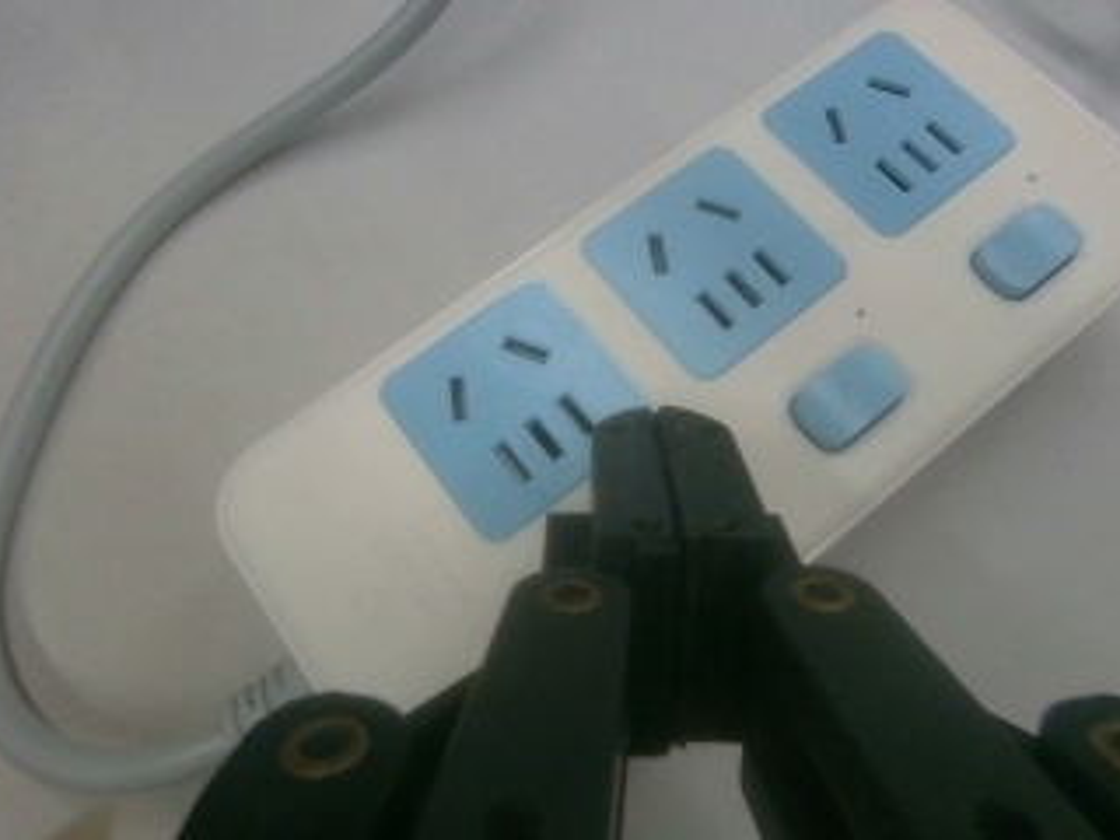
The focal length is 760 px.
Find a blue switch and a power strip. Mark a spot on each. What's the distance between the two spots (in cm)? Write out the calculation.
Blue switch: pixel (852, 393), depth ~ 12.0 cm
Power strip: pixel (831, 274), depth ~ 12.8 cm
Offset in the image plane ~ 2.0 cm
Depth offset = 12.8 - 12.0 = 0.8 cm
Total distance = sqrt(offset in the image plane**2 + depth offset**2) = sqrt(2.0**2 + 0.8**2) = 2.2 cm
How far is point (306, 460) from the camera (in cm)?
12.2
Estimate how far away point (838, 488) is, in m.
0.12
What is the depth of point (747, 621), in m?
0.08
